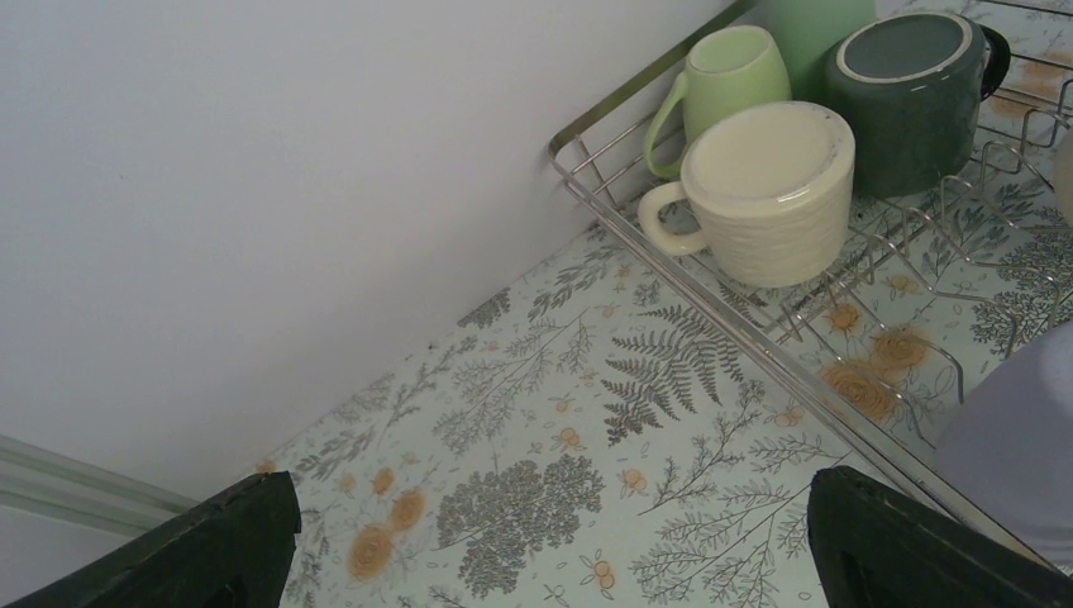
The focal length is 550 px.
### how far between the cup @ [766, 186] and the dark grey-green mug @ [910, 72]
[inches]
Roughly 4.3 in.

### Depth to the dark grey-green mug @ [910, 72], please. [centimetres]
Around 32.1 cm.

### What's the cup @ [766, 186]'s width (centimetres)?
Approximately 10.8 cm.

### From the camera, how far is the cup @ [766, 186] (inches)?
It's about 12.6 in away.

